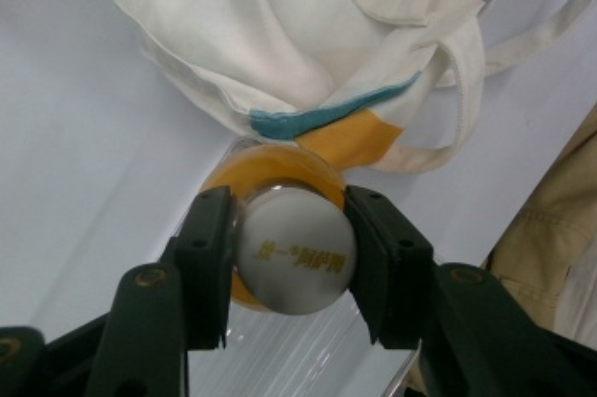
The width across the white cap at (295,256) works out to 1.1 inches.
The depth of the white cap at (295,256) is 3.5 inches.
